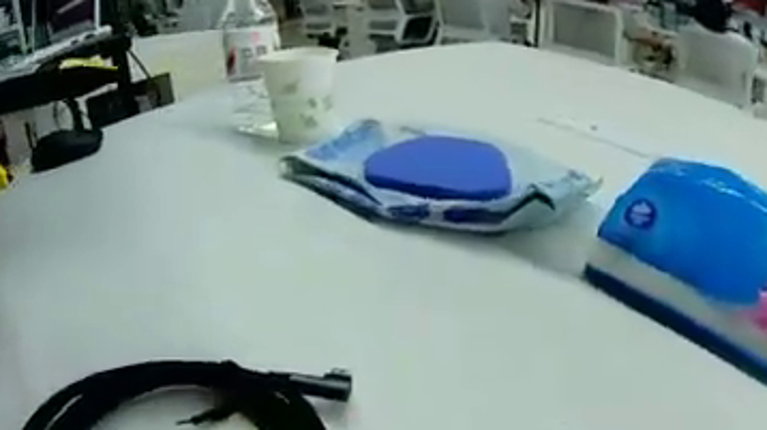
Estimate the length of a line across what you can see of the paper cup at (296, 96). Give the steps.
Actual size ≈ 5.6 cm
Edges: (268, 96), (331, 96)
Size in pixels = 331 - 268 = 63 px
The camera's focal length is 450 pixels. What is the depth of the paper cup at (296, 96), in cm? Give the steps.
Depth = focal length × actual size / size in pixels = 450 × 5.6 / 63 = 40.0 cm
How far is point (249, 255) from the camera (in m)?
0.267
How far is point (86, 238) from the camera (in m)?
0.308
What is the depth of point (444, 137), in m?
0.336
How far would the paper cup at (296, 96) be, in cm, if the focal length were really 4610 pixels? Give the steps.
Depth = focal length × actual size / size in pixels = 4610 × 5.6 / 63 = 409.8 cm
